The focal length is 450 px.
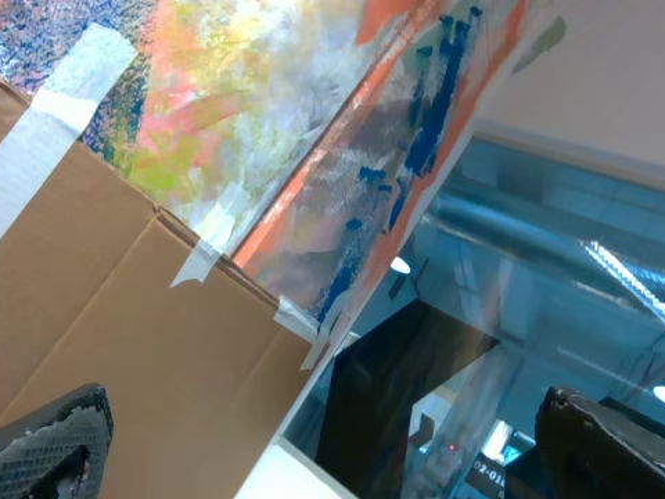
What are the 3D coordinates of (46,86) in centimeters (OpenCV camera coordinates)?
(-27.3, -15.5, 42.0)

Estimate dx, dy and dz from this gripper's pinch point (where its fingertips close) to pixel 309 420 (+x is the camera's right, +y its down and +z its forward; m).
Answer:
(-0.049, 0.352, 0.916)

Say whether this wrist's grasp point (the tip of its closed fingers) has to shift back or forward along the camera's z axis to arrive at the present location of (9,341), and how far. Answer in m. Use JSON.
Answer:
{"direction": "forward", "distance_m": 0.353}

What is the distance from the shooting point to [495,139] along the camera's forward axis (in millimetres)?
1178

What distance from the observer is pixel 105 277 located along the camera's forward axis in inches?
20.15

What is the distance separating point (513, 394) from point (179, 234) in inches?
29.82

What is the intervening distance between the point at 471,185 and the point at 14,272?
102.7 centimetres

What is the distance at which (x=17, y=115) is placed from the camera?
40.2 cm

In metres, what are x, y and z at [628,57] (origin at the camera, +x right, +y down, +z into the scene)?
(0.681, -0.442, 1.043)

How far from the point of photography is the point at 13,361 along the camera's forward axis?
17.99 inches

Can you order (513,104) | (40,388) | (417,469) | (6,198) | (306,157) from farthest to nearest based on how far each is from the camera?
(513,104) > (417,469) > (306,157) > (40,388) > (6,198)

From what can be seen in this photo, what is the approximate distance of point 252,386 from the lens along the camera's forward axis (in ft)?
2.73

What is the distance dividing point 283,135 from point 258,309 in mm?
292

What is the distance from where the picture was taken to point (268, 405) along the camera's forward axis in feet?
2.97

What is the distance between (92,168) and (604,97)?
107.8 centimetres

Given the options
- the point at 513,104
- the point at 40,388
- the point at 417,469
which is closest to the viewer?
the point at 40,388

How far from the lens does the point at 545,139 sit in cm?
106.5

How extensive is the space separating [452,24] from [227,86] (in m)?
0.57

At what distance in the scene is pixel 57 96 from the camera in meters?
0.43

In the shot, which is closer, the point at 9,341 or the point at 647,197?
the point at 9,341

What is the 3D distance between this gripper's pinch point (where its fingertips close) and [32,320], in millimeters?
483

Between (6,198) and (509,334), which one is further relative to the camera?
(509,334)

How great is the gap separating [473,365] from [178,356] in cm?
64.3

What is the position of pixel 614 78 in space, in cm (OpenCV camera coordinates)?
(64.7, -39.3, 103.9)

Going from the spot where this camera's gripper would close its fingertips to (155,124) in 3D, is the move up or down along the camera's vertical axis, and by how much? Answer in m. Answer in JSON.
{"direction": "up", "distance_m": 0.178}

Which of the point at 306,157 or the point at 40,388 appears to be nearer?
the point at 40,388

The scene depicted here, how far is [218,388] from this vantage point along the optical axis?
75.5cm
